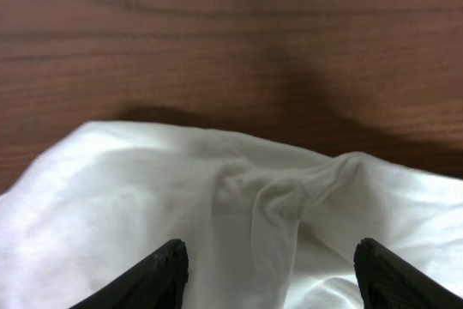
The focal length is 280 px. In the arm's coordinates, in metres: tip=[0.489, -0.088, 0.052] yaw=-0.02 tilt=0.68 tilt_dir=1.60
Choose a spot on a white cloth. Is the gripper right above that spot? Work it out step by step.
White cloth: at (271, 206)
Where the gripper would land: (273, 243)
Gap right in the picture ≈ -0.001 m
Gap up in the picture ≈ 0.017 m
Picture right, in the arm's axes = (cos(yaw), sin(yaw)) = (cos(-0.02), sin(-0.02)) = (1.000, -0.020)
Picture up, in the arm's axes = (-sin(yaw), cos(yaw)) = (0.020, 1.000)
Move = gap right · picture right + gap up · picture up = -0.001 · (1.000, -0.020) + 0.017 · (0.020, 1.000) = (-0.001, 0.017) m
New position = tip + move = (0.489, -0.088) + (-0.001, 0.017) = (0.488, -0.071) m
Length of the move = √((-0.001)² + 0.017²) = 0.017 m
Lined up (within 0.02 m)? 0.017 < 0.02, so yes
